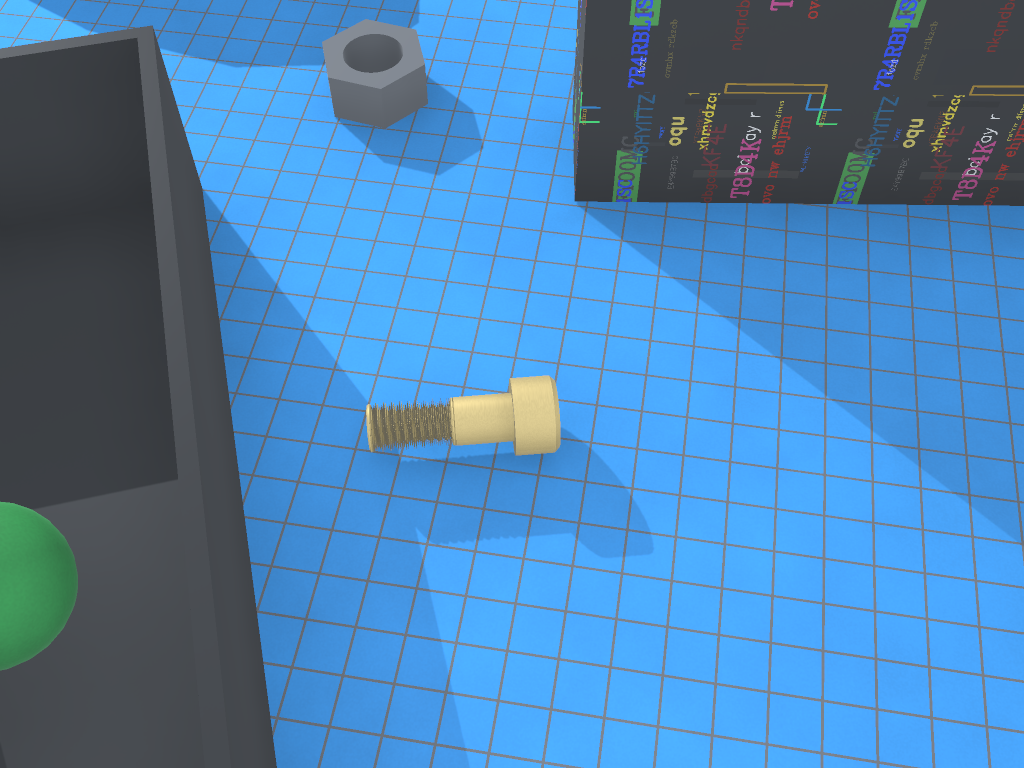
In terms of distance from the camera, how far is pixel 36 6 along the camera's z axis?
510 millimetres

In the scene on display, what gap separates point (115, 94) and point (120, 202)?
5.1cm

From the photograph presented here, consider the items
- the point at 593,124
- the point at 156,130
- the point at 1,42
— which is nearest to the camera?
the point at 156,130

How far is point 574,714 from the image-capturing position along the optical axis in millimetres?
323

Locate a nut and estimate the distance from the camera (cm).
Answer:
[378, 89], 44.7 cm

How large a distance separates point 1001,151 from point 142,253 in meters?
0.314

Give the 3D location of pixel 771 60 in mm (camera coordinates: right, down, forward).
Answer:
(87, -108, 383)

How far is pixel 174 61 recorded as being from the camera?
48.8cm

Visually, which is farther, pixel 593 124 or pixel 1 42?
pixel 1 42

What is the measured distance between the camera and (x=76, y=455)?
0.370m

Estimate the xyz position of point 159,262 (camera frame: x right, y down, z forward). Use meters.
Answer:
(-0.099, -0.034, 0.322)

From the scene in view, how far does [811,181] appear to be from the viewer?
1.404ft

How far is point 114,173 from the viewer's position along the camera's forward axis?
0.422 m

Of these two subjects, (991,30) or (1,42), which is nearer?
(991,30)

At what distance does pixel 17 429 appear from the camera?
37.5 centimetres

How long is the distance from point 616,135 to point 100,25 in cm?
24.5

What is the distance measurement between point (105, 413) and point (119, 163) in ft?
0.324

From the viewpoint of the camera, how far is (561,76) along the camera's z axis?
1.582 ft
